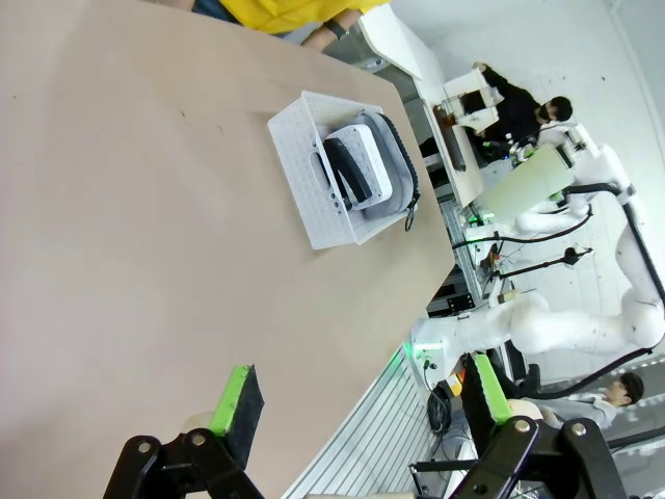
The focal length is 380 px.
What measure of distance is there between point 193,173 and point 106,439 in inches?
10.71

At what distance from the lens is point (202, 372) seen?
0.329 m

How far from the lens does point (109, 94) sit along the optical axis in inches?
11.73

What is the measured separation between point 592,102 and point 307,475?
10.530 feet

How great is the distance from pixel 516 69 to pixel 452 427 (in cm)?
279.9

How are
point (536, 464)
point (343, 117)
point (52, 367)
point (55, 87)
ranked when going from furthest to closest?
point (343, 117), point (55, 87), point (52, 367), point (536, 464)

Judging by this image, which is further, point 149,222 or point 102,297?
point 149,222

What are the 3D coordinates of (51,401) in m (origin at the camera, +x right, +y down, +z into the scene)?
(-0.204, 0.106, 0.204)

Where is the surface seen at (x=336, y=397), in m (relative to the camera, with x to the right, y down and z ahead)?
(0.004, 0.193, 0.487)

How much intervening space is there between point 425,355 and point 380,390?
22.0cm

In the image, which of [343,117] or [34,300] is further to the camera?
[343,117]

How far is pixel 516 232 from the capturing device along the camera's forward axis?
5.975ft

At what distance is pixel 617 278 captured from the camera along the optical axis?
252.5 centimetres

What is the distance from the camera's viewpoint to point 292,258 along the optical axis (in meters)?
0.483

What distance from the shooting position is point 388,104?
3.214 feet

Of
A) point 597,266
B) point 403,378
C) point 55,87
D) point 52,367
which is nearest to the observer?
point 52,367

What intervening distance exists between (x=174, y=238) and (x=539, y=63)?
322.5 cm

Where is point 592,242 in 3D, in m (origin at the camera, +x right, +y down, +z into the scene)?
(2.111, -0.099, 2.576)

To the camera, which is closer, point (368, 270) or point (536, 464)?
point (536, 464)

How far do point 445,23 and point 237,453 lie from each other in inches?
136.54

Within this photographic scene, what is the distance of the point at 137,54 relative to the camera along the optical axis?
1.086 feet

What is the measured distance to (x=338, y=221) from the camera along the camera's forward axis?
0.489m

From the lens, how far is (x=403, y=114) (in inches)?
42.41
